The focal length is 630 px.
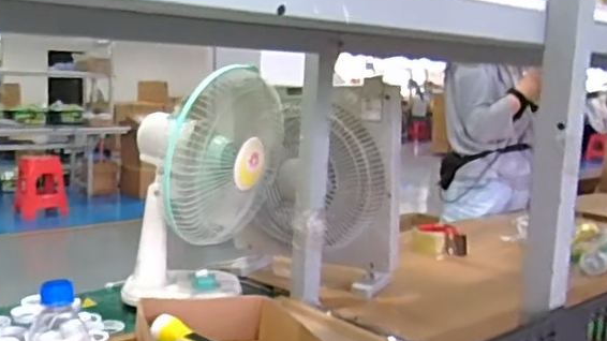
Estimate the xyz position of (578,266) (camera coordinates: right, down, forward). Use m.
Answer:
(0.671, 0.238, 1.670)

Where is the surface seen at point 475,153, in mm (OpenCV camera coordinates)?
(611, -62, 2395)

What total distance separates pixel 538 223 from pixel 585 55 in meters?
0.227

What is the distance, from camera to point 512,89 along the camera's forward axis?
7.367 ft

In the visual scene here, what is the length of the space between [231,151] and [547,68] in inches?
21.74

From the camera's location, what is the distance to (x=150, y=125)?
1197mm

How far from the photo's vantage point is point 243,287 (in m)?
1.357

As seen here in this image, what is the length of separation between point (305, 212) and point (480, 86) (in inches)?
51.45

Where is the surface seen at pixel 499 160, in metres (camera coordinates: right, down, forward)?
(0.674, -0.037, 2.328)

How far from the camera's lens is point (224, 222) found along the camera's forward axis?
1379 millimetres

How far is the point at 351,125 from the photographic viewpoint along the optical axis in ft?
4.386

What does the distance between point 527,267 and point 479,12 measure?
36.8 centimetres

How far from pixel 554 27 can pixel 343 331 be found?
0.591 m

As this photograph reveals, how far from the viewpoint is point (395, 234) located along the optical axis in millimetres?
1337

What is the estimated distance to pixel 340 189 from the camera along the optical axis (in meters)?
1.283

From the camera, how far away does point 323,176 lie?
3.974ft

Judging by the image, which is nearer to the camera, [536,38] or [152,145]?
[536,38]

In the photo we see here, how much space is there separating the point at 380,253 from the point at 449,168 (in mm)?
1238

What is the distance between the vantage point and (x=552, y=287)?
0.883 meters
